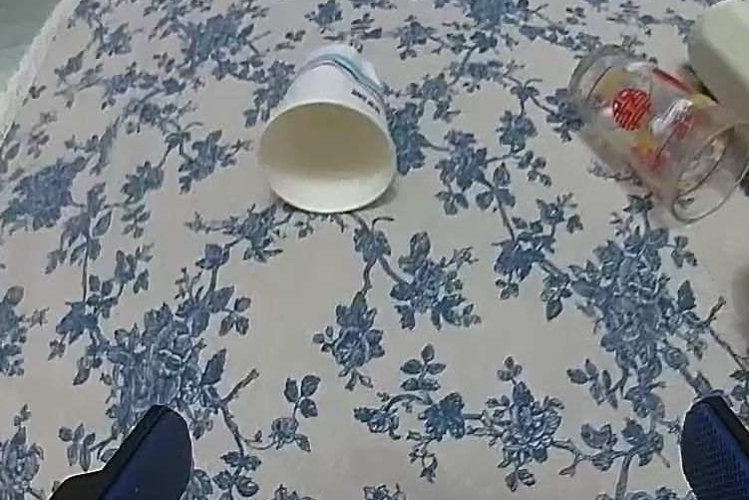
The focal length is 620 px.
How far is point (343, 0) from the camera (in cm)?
49.6
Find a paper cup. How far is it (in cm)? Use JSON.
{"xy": [325, 153], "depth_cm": 30.9}
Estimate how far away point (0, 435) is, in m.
0.23
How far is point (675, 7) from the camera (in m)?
0.51
